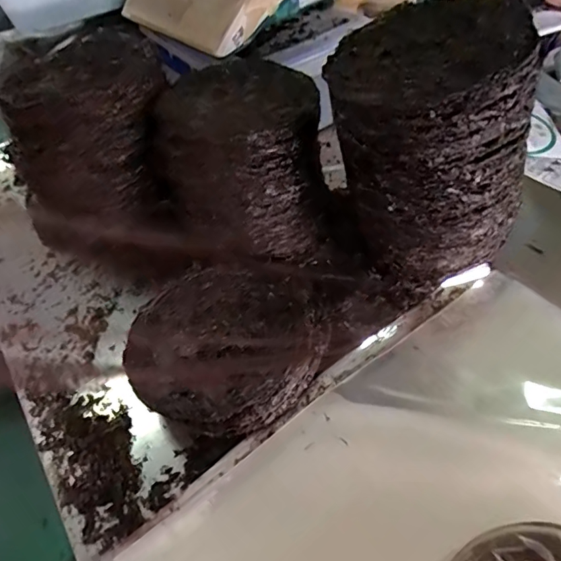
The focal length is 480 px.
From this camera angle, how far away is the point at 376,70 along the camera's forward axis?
476 mm

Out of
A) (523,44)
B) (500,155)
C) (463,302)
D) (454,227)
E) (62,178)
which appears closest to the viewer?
(523,44)

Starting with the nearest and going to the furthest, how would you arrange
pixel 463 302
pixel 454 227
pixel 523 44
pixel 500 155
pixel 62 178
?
pixel 523 44 → pixel 500 155 → pixel 454 227 → pixel 463 302 → pixel 62 178

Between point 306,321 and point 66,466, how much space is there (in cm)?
30.3

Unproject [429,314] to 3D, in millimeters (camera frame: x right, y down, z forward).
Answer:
(182, 41, 582)

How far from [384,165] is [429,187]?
2.06 inches

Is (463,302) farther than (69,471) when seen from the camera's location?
Yes

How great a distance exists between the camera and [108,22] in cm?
97.2

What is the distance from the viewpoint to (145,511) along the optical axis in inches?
18.74

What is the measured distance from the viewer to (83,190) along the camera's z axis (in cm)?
67.3

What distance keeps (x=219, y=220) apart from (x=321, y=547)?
1.281ft

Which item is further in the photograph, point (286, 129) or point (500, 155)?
point (286, 129)

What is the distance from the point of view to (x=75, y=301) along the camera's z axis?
2.209 feet

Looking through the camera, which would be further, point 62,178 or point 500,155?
point 62,178

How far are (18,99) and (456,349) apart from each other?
2.009 feet

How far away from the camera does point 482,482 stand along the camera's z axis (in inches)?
17.41

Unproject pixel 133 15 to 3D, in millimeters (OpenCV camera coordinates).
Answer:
(-272, -489, 892)

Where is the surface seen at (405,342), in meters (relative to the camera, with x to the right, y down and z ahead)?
(0.143, 0.071, 0.546)

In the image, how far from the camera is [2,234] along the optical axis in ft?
2.65

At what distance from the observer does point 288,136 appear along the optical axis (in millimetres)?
546

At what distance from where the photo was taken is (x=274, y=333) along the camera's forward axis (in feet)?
1.73

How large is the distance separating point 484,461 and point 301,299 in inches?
9.91

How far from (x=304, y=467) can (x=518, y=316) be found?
334mm
